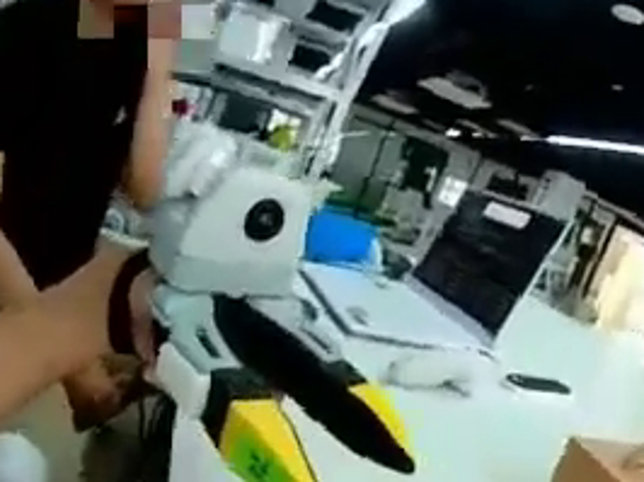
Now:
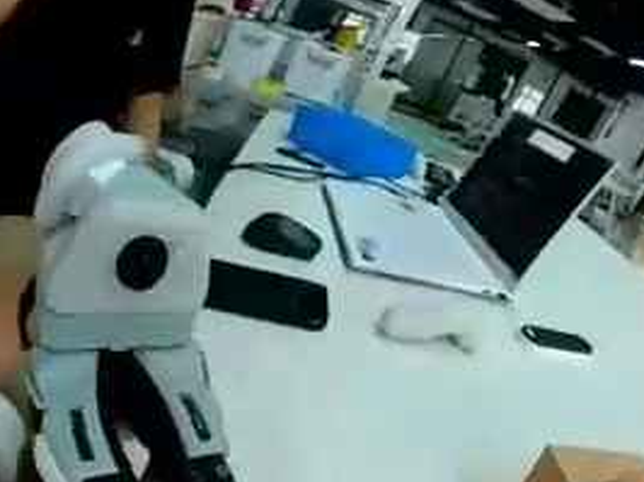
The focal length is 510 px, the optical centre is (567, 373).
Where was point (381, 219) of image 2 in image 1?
[361, 293]
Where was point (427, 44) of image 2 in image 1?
[350, 143]
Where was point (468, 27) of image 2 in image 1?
[389, 123]
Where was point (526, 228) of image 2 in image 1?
[494, 293]
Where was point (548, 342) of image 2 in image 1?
[532, 387]
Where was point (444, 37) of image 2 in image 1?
[366, 134]
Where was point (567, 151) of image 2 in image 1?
[522, 218]
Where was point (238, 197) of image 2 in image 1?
hidden
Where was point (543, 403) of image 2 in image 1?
[541, 433]
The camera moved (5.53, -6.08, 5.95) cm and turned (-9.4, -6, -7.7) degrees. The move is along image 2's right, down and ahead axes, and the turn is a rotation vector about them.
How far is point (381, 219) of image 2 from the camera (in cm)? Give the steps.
Same point in image 1: (361, 293)
Lens distortion: too large to triangulate
Depth by eye ≈ 74.2 cm
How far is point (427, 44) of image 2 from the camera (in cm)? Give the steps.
Same point in image 1: (350, 143)
Lens distortion: too large to triangulate
Depth by eye ≈ 482.9 cm
